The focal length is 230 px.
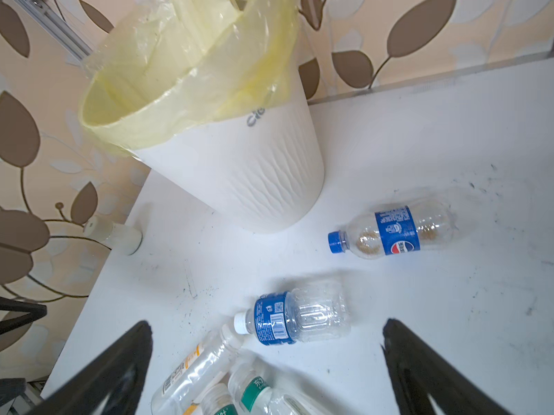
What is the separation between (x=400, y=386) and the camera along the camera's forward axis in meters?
0.09

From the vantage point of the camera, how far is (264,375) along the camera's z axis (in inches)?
13.55

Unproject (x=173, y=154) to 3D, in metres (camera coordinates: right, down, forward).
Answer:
(-0.106, -0.051, 0.233)

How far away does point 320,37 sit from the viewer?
17.88 inches

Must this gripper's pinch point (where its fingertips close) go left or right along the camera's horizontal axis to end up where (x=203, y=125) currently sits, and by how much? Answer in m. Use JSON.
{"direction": "left", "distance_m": 0.064}

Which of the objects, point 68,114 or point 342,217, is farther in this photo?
point 68,114

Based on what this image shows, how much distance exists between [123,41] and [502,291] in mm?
578

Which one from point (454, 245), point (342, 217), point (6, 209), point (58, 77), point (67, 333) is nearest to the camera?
point (454, 245)

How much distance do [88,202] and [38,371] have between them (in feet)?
1.30

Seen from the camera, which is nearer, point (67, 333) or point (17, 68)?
point (17, 68)

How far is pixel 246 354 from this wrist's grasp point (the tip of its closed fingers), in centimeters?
32.0

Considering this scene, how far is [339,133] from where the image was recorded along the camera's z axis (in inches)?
18.87

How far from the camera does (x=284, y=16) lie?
202 millimetres

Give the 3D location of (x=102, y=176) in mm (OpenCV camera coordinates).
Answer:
(-512, -87, 659)

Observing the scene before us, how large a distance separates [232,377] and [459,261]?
13.14 inches

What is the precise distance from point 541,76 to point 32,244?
1.04m

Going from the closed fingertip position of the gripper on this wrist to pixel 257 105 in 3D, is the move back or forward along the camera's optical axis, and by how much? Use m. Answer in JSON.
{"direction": "forward", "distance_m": 0.132}

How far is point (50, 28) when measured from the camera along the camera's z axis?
534 millimetres

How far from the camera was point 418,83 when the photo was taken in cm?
45.6

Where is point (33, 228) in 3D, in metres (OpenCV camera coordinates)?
(-0.580, 0.045, 0.531)

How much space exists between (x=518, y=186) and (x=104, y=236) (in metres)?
0.74

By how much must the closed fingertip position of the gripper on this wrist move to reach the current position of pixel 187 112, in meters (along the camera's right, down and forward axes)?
(-0.073, -0.125, 0.101)

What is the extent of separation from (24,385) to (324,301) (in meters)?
0.33

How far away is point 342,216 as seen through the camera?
0.40 metres

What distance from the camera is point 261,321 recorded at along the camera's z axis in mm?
315

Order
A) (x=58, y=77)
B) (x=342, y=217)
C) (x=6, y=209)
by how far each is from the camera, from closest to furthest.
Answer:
1. (x=342, y=217)
2. (x=6, y=209)
3. (x=58, y=77)

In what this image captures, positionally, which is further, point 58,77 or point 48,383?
point 58,77
